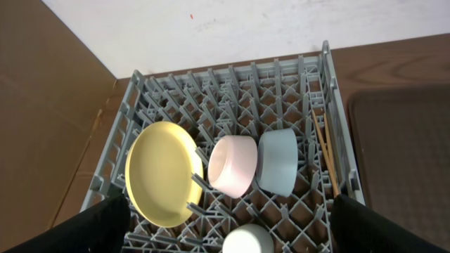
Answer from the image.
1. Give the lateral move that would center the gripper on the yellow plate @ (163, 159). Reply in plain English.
In the left-right direction, the yellow plate @ (163, 159) is displaced from the claw by 117 mm to the left.
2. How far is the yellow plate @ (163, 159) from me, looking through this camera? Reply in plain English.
The camera is separated from the yellow plate @ (163, 159) by 423 mm.
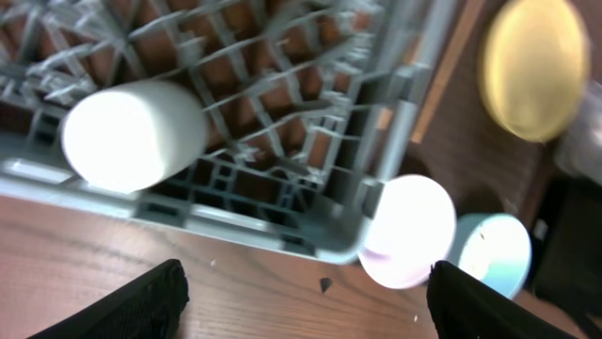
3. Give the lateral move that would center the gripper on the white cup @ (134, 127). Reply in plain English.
In the left-right direction, the white cup @ (134, 127) is displaced from the claw by 91 mm to the left.
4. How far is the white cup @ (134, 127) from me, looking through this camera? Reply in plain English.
The camera is separated from the white cup @ (134, 127) by 165 mm.
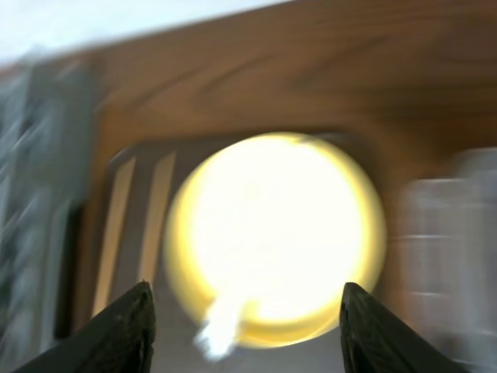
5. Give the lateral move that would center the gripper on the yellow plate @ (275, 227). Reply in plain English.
In the left-right direction, the yellow plate @ (275, 227) is displaced from the claw by 29 mm to the right.
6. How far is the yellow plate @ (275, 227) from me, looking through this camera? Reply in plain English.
The camera is separated from the yellow plate @ (275, 227) by 325 mm.
